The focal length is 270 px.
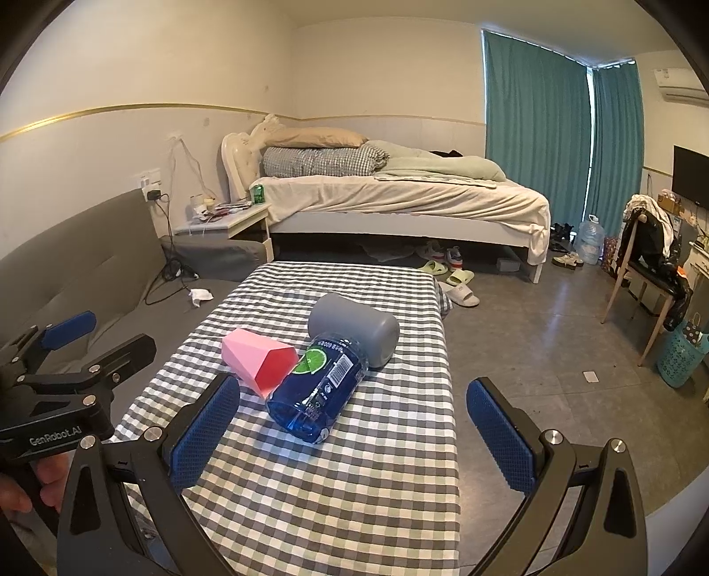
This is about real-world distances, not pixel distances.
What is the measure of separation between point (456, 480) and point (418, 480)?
3.6 cm

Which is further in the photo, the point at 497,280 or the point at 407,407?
the point at 497,280

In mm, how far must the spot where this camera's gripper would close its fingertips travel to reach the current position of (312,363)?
136

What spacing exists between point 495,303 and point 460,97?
2.370m

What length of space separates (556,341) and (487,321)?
390mm

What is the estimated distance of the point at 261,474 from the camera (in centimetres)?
20.8

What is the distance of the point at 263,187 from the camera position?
1.585m

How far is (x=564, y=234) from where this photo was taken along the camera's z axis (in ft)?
8.273

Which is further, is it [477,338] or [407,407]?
[477,338]

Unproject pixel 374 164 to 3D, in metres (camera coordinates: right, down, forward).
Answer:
(0.131, -0.885, 1.665)

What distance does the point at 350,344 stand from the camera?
0.925 feet

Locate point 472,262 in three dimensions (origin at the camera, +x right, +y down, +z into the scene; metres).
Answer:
(0.843, -0.248, 1.818)

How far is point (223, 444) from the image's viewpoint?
23.2 centimetres

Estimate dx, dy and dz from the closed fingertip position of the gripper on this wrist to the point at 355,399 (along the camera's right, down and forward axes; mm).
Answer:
(0, 78, 164)

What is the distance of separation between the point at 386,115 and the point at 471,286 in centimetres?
210.3

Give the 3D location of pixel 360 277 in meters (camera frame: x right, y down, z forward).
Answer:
(0.011, -0.041, 0.554)

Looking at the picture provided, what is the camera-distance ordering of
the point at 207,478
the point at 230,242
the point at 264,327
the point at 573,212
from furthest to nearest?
1. the point at 573,212
2. the point at 230,242
3. the point at 264,327
4. the point at 207,478

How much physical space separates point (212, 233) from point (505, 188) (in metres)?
1.685

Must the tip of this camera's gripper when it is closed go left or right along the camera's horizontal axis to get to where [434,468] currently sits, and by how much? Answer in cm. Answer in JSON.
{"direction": "right", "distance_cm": 7.3}

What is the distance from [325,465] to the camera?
0.221 meters

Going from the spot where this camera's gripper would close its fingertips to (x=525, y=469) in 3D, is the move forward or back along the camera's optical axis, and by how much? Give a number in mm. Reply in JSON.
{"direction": "back", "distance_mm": 71}

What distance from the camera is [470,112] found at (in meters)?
2.263

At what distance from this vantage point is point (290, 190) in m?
1.584

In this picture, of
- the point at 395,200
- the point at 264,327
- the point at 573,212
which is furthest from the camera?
the point at 573,212

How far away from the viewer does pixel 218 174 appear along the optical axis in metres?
1.500

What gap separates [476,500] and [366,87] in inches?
130.50
